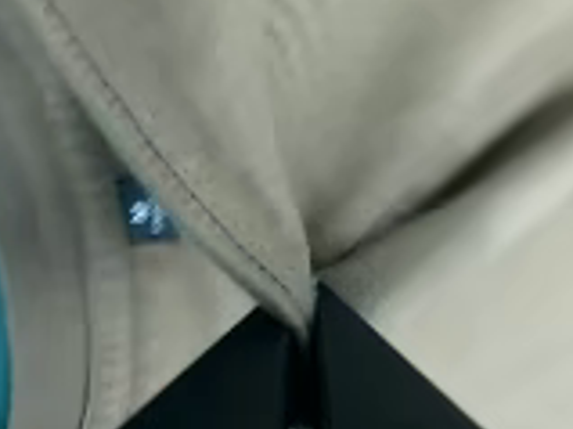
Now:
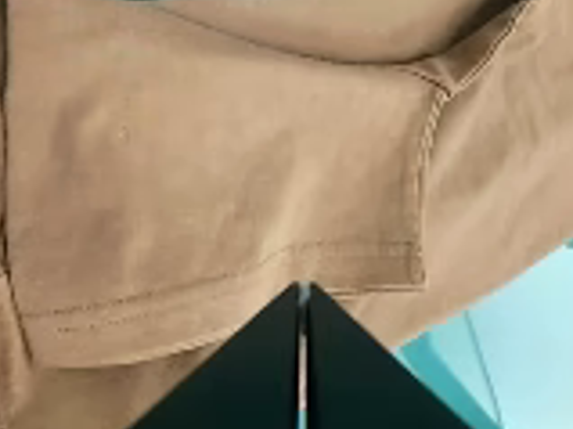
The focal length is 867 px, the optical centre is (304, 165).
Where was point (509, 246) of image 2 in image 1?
out of view
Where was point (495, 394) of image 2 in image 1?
out of view
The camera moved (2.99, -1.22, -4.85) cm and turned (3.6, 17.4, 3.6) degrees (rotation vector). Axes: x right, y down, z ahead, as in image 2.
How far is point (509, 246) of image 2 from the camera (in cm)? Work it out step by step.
Match in image 1: out of view, so can't triangulate
Depth ≈ 48.0 cm
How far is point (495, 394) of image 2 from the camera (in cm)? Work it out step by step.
Match in image 1: out of view, so can't triangulate
Depth ≈ 49.6 cm
